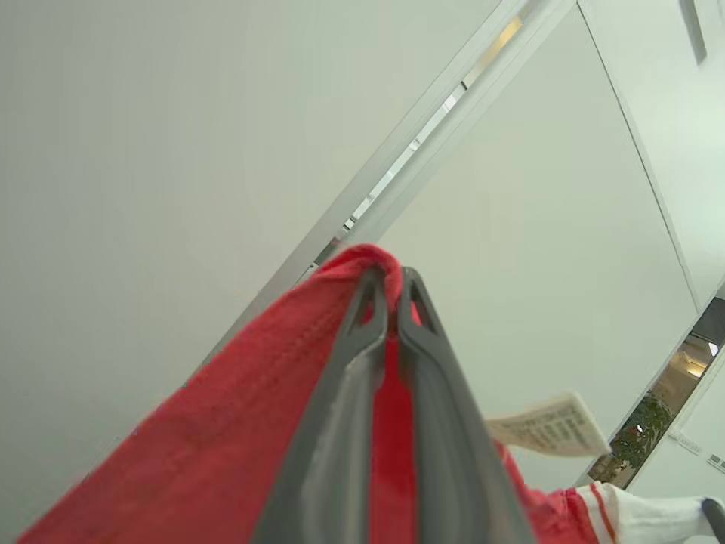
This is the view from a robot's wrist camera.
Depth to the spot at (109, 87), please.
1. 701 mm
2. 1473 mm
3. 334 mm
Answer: 3.
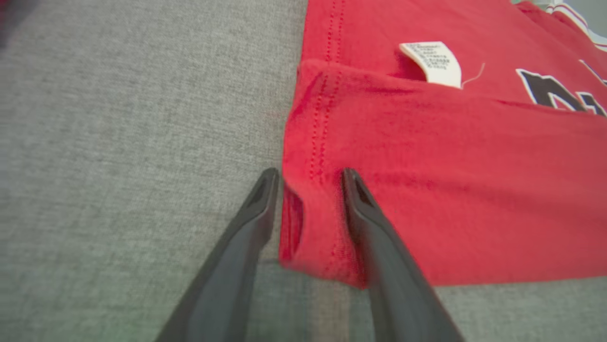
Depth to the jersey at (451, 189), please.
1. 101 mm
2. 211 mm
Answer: 1.
